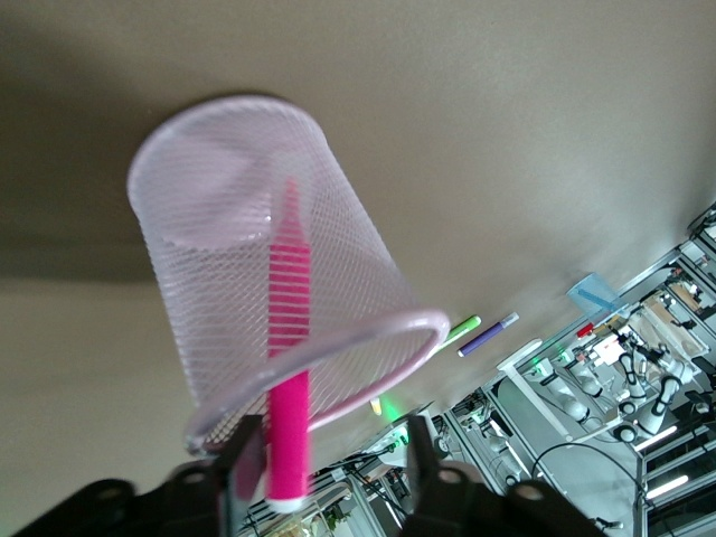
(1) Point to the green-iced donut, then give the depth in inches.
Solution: green-iced donut not found
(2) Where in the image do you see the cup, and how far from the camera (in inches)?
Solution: column 224, row 200, 5.8 in
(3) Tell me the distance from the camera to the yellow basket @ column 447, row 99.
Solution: not in the image
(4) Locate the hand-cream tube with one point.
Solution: not found
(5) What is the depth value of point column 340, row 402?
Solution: 6.8 in
